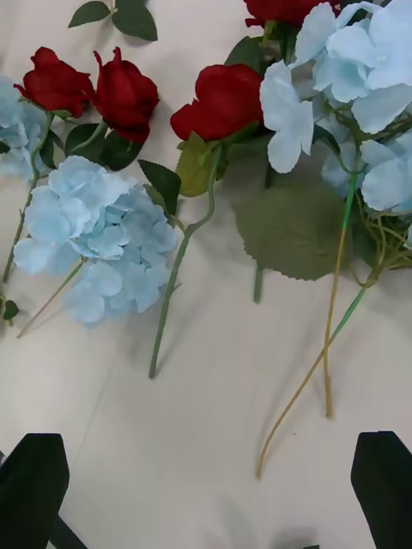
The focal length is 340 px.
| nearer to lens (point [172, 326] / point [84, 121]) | point [172, 326] |
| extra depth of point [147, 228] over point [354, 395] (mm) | 85 |
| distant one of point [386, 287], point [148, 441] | point [148, 441] |
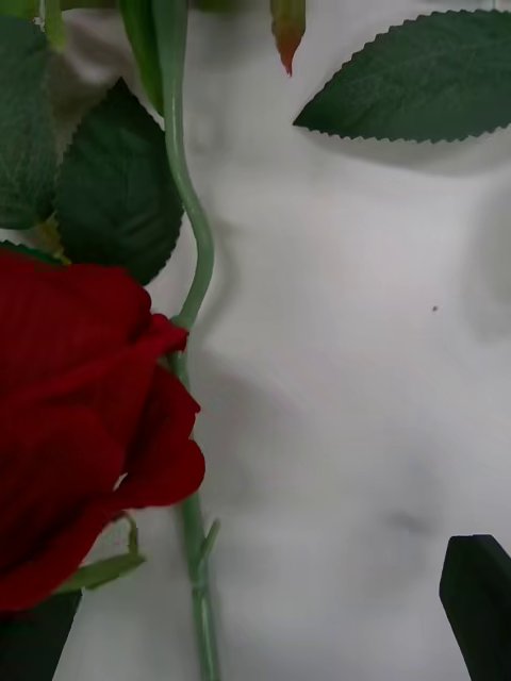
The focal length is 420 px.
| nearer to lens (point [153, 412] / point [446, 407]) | point [153, 412] |
